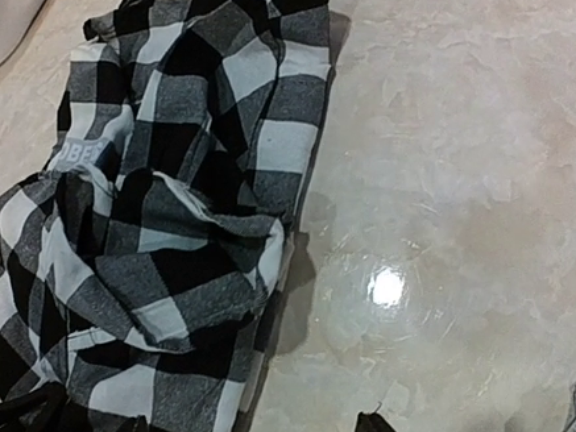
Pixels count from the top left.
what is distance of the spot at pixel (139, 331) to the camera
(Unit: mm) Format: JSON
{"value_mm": 215}

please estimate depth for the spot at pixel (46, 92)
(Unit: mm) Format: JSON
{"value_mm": 404}

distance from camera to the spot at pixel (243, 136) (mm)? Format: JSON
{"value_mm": 282}

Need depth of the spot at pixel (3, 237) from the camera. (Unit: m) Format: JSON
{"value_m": 0.293}

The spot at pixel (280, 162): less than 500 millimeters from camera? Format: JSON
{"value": true}

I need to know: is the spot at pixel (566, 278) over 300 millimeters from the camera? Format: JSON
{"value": false}

